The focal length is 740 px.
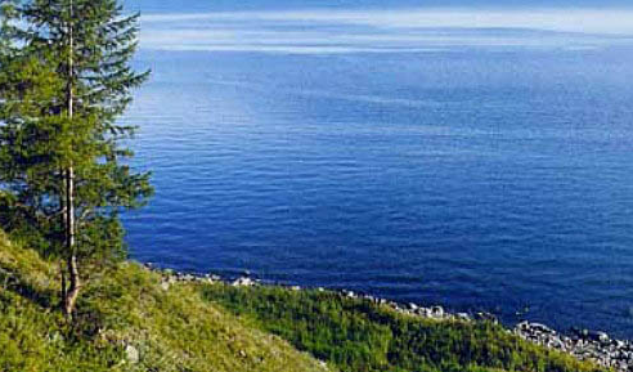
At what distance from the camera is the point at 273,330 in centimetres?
3721

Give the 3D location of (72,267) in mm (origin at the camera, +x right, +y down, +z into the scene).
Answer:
(-7353, 2454, 22824)

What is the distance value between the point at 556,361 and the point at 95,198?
23.5m

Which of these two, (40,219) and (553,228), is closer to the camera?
(40,219)

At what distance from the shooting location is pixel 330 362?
1330 inches

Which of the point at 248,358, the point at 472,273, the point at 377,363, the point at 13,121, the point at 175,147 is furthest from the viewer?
the point at 175,147

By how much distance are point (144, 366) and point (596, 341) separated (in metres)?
26.3

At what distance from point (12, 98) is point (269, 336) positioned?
60.0ft

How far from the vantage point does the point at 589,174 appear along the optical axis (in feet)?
223

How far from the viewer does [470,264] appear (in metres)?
50.4

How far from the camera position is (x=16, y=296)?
23.0 meters

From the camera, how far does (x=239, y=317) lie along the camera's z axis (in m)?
37.5

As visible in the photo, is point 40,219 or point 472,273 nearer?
point 40,219

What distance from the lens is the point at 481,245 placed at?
175 ft

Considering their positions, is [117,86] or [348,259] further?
[348,259]

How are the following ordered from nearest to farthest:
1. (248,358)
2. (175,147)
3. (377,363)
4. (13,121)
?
1. (13,121)
2. (248,358)
3. (377,363)
4. (175,147)

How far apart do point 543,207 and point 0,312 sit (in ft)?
155

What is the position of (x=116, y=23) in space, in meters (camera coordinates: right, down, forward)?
(-5.75, -4.67, 21.81)

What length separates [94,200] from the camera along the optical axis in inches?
866

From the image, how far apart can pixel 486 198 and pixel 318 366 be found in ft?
114

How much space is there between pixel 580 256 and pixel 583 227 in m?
5.88

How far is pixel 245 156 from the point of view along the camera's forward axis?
253ft

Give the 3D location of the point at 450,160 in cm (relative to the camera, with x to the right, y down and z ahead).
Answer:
(1362, -260, 7472)
